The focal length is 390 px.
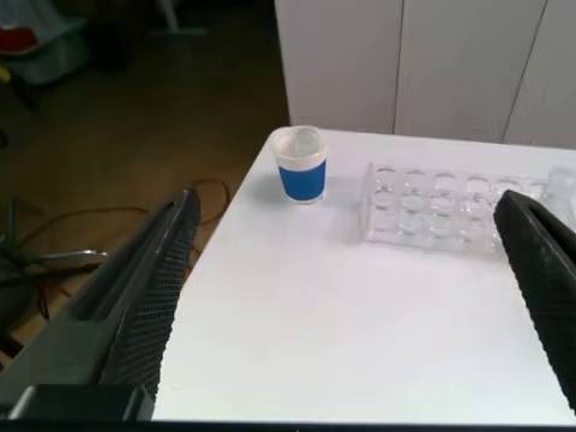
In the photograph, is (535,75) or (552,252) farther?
(535,75)

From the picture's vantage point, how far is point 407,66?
1.243 metres

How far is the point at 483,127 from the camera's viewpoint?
1346mm

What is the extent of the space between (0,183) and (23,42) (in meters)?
1.393

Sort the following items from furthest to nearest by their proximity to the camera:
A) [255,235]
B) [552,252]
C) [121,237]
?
[121,237], [255,235], [552,252]

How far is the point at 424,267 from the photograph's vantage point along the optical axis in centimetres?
46.2

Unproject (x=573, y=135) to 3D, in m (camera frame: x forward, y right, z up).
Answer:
(1.127, 0.872, 0.248)

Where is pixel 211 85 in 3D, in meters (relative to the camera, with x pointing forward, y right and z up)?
(2.497, -0.482, 0.829)

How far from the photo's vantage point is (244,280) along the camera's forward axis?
0.484m

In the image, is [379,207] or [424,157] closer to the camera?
[379,207]

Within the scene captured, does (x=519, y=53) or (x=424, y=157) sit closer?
(x=424, y=157)

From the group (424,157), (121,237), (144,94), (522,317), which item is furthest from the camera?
(144,94)

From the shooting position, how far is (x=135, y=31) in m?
3.145

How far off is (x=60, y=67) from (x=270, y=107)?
5.900ft

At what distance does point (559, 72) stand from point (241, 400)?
4.108 feet

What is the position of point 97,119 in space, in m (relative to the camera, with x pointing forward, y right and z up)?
(2.396, -1.143, 0.582)

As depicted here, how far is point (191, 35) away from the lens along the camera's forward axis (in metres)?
3.102

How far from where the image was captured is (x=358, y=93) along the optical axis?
130.4 cm

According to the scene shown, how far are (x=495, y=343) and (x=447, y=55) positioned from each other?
3.504 feet

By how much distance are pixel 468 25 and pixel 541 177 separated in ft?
2.568

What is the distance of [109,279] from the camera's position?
0.276ft

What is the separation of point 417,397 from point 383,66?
3.647ft

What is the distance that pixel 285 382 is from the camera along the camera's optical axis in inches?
15.36
